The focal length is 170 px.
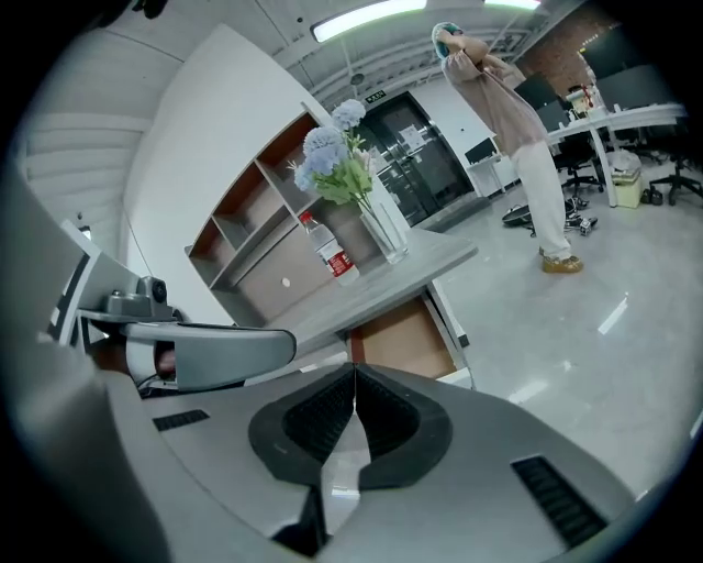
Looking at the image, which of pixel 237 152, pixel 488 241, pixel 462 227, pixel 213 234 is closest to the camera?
pixel 237 152

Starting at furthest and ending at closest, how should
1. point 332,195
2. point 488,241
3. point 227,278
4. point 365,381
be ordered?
point 488,241 > point 227,278 > point 332,195 > point 365,381

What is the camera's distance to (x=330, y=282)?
66.7cm

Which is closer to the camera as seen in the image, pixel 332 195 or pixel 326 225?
pixel 332 195

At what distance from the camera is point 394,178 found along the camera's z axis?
9.580ft

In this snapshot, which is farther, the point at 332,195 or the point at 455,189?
the point at 455,189

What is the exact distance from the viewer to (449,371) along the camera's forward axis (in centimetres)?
23.8

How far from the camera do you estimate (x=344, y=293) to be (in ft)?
1.350

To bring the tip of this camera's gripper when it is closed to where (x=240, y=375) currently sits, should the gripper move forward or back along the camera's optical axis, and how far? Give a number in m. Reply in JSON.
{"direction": "back", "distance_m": 0.030}

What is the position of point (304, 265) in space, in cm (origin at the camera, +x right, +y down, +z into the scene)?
(-22.7, -6.5, 73.1)

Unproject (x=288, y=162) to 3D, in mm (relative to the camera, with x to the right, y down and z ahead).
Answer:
(-274, -485, 571)

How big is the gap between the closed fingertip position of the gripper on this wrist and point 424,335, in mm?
258

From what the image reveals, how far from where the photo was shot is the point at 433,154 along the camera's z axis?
101.81 inches

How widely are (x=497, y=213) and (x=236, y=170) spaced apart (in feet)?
9.974

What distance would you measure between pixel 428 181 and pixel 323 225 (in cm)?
337.4

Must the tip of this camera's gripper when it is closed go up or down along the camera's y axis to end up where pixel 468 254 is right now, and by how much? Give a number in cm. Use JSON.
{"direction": "up", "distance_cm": 8.9}

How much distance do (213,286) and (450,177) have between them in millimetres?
3902

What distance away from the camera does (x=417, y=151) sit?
2613 mm

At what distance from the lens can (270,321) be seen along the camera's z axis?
78.4cm

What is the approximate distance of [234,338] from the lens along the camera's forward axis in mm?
78

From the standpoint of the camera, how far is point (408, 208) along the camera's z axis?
10.185 ft

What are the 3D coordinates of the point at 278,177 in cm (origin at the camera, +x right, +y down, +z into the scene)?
(-30.5, -40.9, 56.6)

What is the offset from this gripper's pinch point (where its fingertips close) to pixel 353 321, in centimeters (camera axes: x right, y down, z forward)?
(0.4, 1.5, 15.8)

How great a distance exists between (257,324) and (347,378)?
0.926 meters

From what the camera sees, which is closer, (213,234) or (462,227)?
(213,234)

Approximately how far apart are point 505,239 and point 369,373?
2.060 meters

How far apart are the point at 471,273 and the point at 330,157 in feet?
5.138
